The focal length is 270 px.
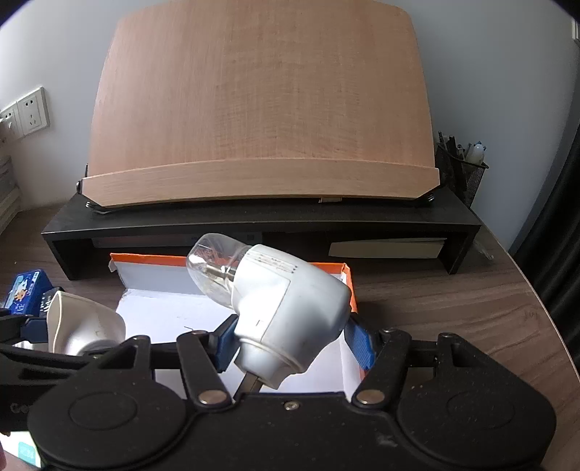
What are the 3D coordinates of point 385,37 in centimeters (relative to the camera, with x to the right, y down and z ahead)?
(11.0, -25.2, 22.6)

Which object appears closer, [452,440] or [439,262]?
[452,440]

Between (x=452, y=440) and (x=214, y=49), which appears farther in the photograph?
(x=214, y=49)

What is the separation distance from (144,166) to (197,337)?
0.697 feet

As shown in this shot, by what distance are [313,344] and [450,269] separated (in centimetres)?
24.9

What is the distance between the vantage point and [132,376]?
0.188 ft

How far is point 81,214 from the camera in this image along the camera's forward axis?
0.226 metres

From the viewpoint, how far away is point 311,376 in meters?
0.193

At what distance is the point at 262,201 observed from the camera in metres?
0.240

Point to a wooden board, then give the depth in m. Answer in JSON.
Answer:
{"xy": [261, 108], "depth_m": 0.233}

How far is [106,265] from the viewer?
275mm

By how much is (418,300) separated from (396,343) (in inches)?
7.86

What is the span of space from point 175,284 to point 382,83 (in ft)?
0.968

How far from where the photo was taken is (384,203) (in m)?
0.247

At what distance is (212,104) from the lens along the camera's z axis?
0.748 ft

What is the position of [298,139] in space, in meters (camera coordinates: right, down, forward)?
(0.007, -0.108, 0.240)

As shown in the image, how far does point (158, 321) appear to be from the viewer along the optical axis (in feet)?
0.732

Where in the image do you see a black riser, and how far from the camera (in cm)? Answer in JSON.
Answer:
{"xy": [253, 221], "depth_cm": 22.0}

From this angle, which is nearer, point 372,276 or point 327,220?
point 327,220
